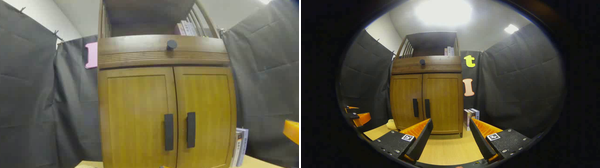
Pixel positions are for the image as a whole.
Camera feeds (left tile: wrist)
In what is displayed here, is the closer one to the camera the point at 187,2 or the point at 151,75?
the point at 151,75

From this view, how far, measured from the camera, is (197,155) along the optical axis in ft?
1.364

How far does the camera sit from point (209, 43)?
1.693 ft

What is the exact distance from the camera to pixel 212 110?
0.449 meters

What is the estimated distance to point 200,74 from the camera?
47.5cm

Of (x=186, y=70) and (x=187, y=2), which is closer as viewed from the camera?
(x=186, y=70)

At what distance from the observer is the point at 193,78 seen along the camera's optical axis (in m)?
0.473

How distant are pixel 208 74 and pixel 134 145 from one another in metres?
0.383

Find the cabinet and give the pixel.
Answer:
(164, 114)

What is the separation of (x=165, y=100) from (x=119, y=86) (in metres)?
0.161

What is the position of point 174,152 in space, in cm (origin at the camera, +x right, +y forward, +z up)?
(9.8, 42.5, -26.3)

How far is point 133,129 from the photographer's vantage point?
42.8 cm

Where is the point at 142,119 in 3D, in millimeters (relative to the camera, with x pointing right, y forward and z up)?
(-22, 440, -130)

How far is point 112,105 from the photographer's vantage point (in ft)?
1.411

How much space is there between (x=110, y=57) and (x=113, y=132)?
0.288 meters

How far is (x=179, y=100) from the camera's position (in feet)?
1.496

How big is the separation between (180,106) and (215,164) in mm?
319
